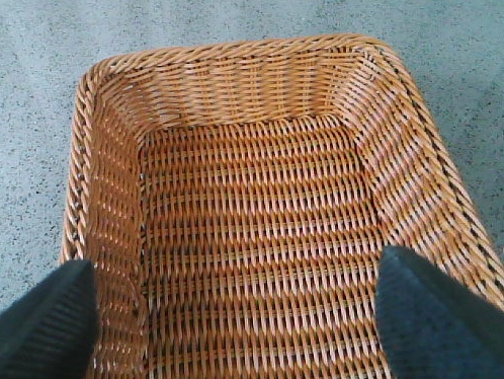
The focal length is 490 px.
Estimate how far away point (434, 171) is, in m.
0.32
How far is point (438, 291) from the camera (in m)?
0.09
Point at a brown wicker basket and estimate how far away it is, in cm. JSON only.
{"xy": [229, 89], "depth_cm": 39.8}
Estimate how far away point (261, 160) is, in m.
0.39
